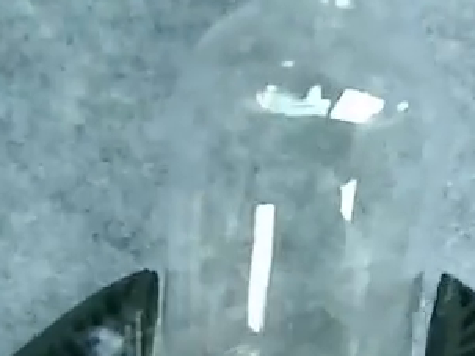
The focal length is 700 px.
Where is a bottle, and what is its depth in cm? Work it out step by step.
Pixel: (303, 110)
Edges: (166, 214), (424, 226)
Size in pixels = √((424 − 166)² + (226 − 214)²) = 258 px
True size ≈ 4.9 cm
Distance from the camera = focal length × true size / size in pixels = 700 × 4.9 / 258 = 13.3 cm
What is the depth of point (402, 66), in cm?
12.4
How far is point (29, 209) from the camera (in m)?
0.134
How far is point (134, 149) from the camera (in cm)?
13.0
